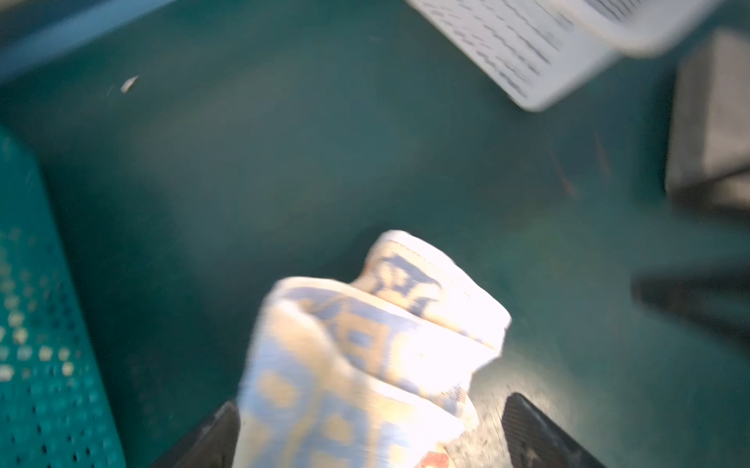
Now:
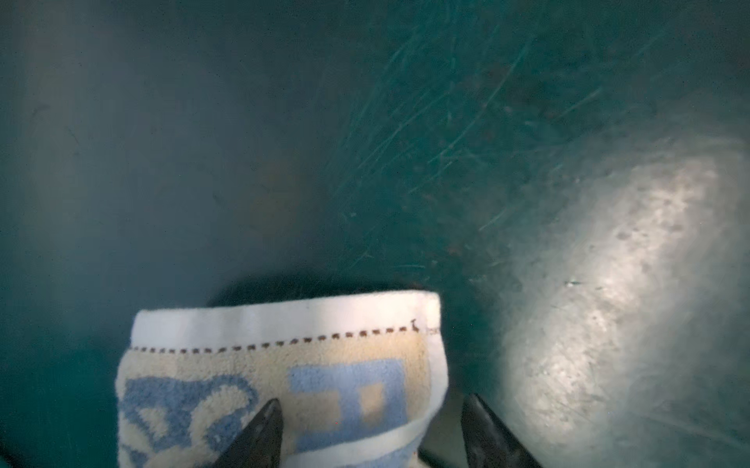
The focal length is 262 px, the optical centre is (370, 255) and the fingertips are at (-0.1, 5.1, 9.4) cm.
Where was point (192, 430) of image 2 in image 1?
[412, 292]
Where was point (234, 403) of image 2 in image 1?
[437, 293]
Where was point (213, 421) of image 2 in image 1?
[421, 296]
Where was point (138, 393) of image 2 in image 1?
[402, 261]
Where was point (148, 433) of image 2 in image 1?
[393, 278]
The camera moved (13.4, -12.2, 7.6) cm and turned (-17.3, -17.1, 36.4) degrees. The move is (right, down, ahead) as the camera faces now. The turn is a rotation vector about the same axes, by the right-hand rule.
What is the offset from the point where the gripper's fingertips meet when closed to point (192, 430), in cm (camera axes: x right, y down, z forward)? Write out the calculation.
Match in image 1: (412, 292)
Lens distortion: small
Corrected for the turn = (412, 292) rotated by (17.3, 17.1, -36.4) degrees = (486, 154)
Parallax in x = 486 - 192 = 294 px
Pixels from centre = 486 - 370 = 116 px
Depth = (focal length · move right - pixels from centre · move ahead) / parallax = (262 · 13.4 - 116 · 7.6) / 294 = (3510.8 - 881.6) / 294 = 2629.2 / 294 = 8.9 cm
Right of the camera ≈ -6.1 cm
Down from the camera ≈ 5.6 cm
From the fingertips = (right, down, depth) - fingertips = (-6.1, 5.6, 8.9) - (-0.1, 5.1, 9.4) = (-6.0, 0.5, -0.5) cm
Would the fingertips close on that exact spot? no
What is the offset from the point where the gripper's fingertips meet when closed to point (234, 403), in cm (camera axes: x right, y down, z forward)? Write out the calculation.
Match in image 1: (437, 293)
Lens distortion: small
Corrected for the turn = (437, 293) rotated by (17.3, 17.1, -36.4) degrees = (513, 135)
Parallax in x = 513 - 234 = 279 px
Pixels from centre = 513 - 370 = 143 px
Depth = (focal length · move right - pixels from centre · move ahead) / parallax = (262 · 13.4 - 143 · 7.6) / 279 = (3510.8 - 1086.8) / 279 = 2424 / 279 = 8.7 cm
Right of the camera ≈ -4.5 cm
Down from the camera ≈ 4.5 cm
From the fingertips = (right, down, depth) - fingertips = (-4.5, 4.5, 8.7) - (-0.1, 5.1, 9.4) = (-4.4, -0.6, -0.7) cm
Would the fingertips close on that exact spot? maybe
